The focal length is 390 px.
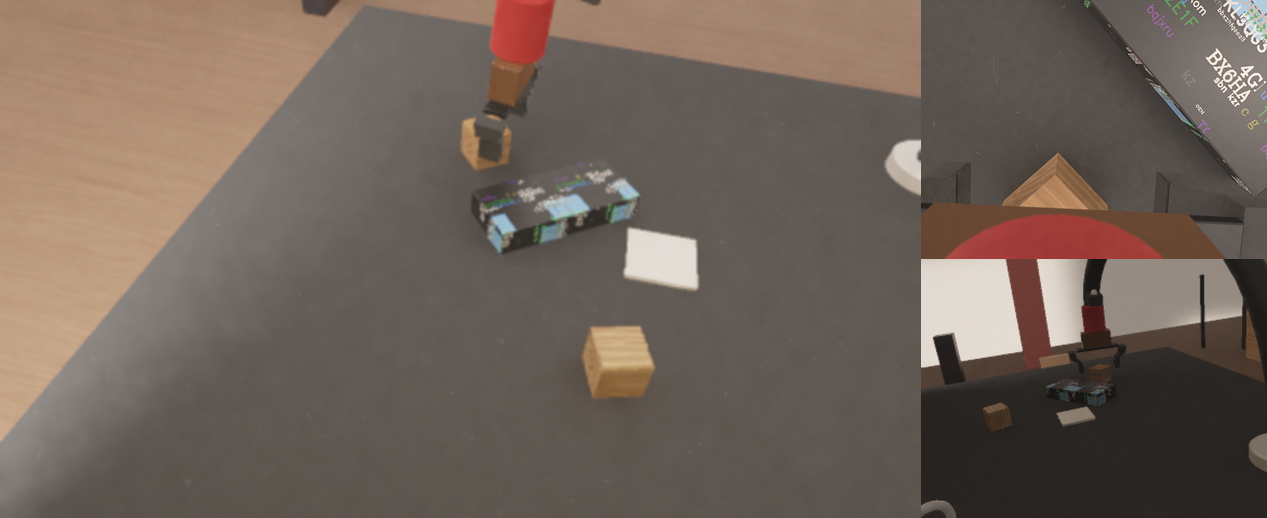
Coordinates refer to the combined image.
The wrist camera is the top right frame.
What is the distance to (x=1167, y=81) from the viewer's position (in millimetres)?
178

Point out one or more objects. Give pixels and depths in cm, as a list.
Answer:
- box (1224, 75): 17.9 cm

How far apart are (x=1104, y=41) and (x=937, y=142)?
0.10 metres

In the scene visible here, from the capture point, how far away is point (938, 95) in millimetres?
202

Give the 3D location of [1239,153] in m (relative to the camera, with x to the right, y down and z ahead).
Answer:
(0.068, 0.011, 0.186)

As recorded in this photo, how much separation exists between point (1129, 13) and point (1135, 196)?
10.0cm

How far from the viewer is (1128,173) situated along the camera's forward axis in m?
0.22

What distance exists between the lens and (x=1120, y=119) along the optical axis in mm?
210

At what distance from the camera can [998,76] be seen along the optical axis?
20.2 centimetres

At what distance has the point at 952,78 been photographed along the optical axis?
0.20 meters

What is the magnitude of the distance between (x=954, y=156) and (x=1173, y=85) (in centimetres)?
12.0

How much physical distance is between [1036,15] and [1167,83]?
0.246 ft

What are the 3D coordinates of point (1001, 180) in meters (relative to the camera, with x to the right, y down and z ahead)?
(-0.051, 0.028, 0.212)

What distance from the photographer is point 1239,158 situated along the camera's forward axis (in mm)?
186

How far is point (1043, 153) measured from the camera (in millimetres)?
211
